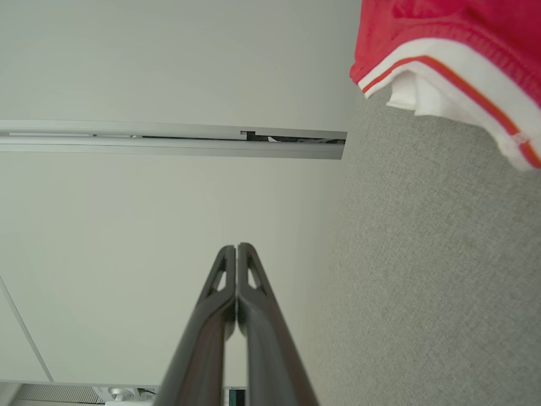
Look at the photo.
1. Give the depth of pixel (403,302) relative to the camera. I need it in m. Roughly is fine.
Approximately 0.24 meters.
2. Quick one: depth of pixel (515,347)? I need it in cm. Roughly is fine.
Approximately 14 centimeters.
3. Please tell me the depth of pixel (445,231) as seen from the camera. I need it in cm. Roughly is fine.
Approximately 20 centimeters.
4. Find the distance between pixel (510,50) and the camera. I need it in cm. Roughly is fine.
Approximately 11 centimeters.
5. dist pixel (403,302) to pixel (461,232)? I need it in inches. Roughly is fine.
Approximately 3 inches.
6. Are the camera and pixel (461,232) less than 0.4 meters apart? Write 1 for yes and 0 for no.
1
